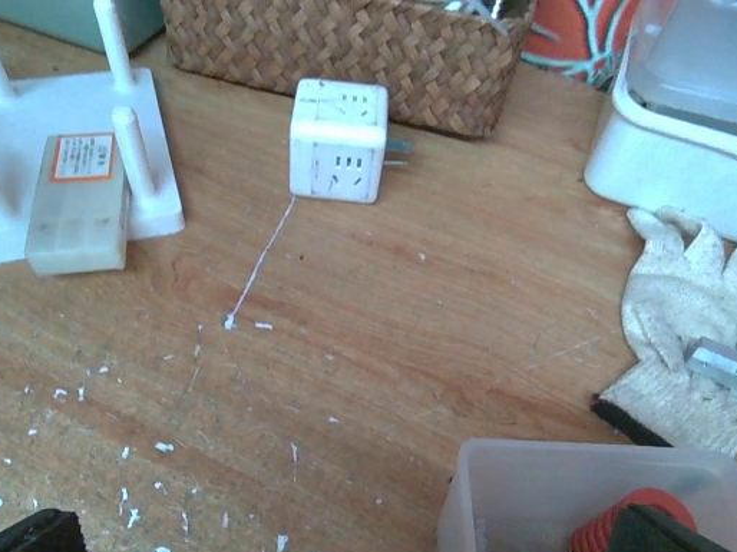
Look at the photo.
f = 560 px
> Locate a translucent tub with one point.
(590, 495)
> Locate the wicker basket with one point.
(346, 43)
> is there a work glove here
Yes
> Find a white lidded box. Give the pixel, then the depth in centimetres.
(719, 101), 31.6 centimeters
